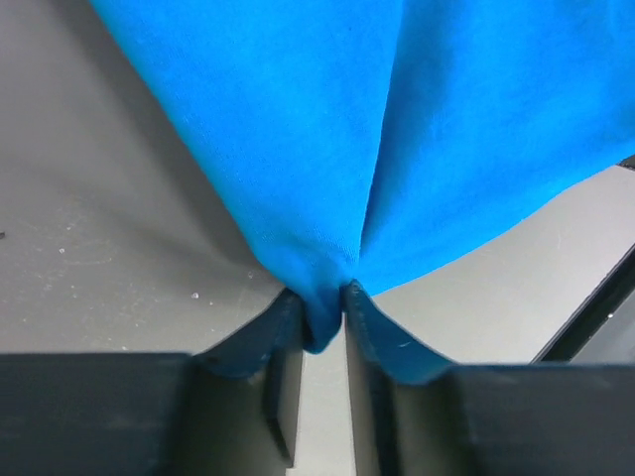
Find which of pixel (96,239) and pixel (68,65) lies farther from the camera. Tell me briefly. Probably pixel (96,239).
For pixel (12,147) and pixel (512,355), whose distance to the camera is larger? Answer in a sentence. It would be pixel (512,355).
Could you work out the distance between pixel (12,147) and pixel (512,355)? Answer in a sentence. I get 27.4 cm.
Next, the distance between pixel (300,154) and pixel (68,65). Answer in a sentence. My estimate is 6.6 cm.
dist pixel (310,148) to pixel (438,172)? Tell me briefly. Approximately 4.5 cm.
Estimate depth: pixel (438,172). Tell me briefly. Approximately 13.0 cm.
Depth of pixel (300,154) from the viewer? Tell me briefly. Roughly 11.6 cm.
